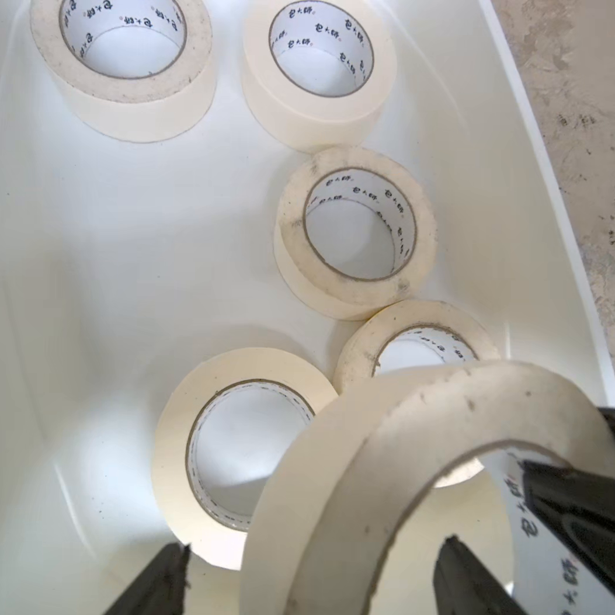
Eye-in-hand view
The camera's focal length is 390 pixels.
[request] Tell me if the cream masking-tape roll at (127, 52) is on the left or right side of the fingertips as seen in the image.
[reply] left
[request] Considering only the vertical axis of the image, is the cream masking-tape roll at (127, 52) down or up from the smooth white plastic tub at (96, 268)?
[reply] up
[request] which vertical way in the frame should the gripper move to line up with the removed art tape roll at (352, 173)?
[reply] up
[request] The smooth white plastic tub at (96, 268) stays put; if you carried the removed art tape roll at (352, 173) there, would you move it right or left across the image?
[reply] left
